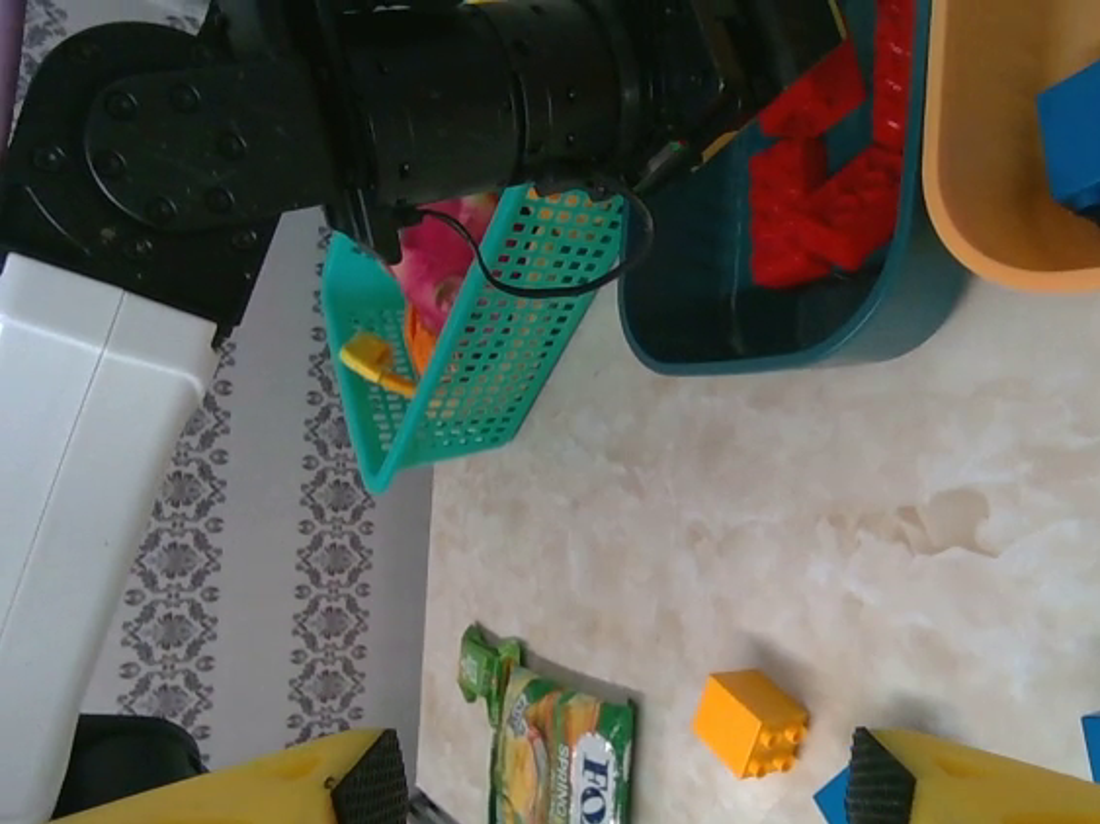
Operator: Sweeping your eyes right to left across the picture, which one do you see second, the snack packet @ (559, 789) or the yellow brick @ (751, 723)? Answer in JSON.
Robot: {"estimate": "the snack packet"}
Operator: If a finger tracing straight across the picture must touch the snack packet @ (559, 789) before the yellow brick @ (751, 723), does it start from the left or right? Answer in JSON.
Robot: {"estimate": "left"}
